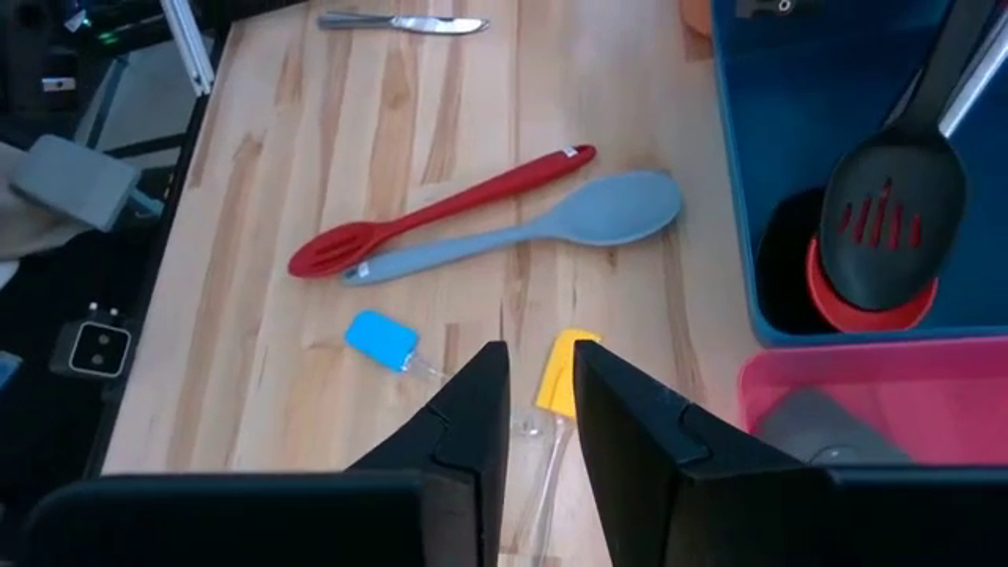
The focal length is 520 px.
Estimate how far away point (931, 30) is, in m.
0.363
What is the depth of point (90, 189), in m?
0.710
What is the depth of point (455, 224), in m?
0.424
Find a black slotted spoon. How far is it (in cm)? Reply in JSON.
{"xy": [893, 205], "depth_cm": 28.5}
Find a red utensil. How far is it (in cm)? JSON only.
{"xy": [340, 246], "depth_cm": 44.1}
